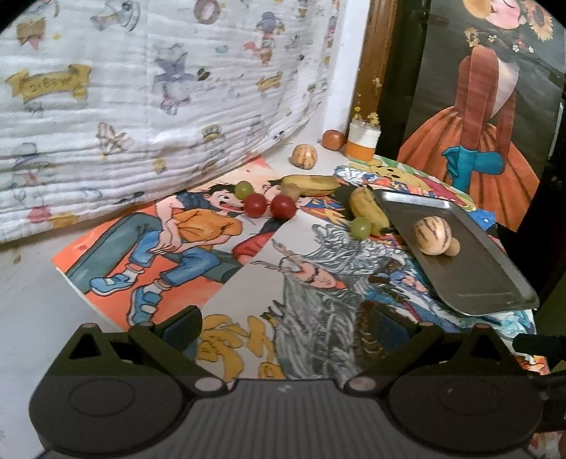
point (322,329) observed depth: 181 millimetres
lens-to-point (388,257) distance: 288 millimetres
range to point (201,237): 258 millimetres
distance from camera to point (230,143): 334 millimetres
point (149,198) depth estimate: 256 millimetres
